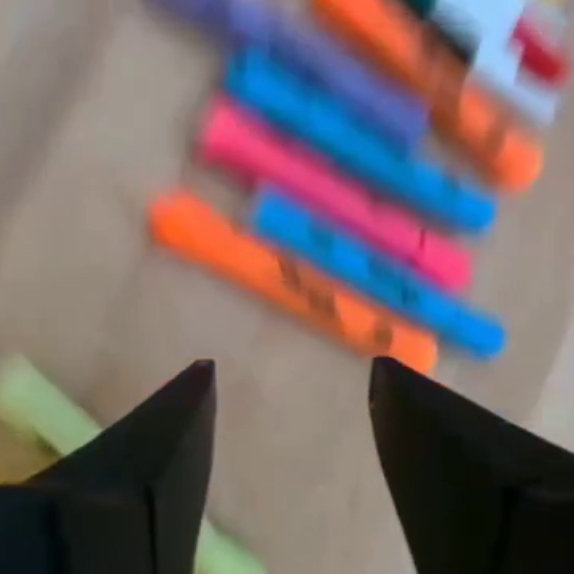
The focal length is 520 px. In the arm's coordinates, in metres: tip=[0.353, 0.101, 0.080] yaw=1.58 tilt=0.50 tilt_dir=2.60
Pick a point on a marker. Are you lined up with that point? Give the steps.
Marker: pixel (192, 230)
Going straight down, the gripper lands at: (206, 354)
Gap right in the image: about -0.009 m
Gap up in the image: about 0.042 m
Image right, in the arm's axes = (cos(yaw), sin(yaw)) = (cos(1.58), sin(1.58)) = (-0.009, 1.000)
Image up, in the arm's axes = (-sin(yaw), cos(yaw)) = (-1.000, -0.009)
Move = gap right * image right + gap up * image up = -0.009 * (-0.009, 1.000) + 0.042 * (-1.000, -0.009) = (-0.042, -0.009) m
Target = tip + move = (0.353, 0.101) + (-0.042, -0.009) = (0.311, 0.092) m
Distance to move = sqrt((-0.042)^2 + (-0.009)^2) = 0.043 m
Lined up (within 0.02 m)? 0.043 >= 0.02, so no
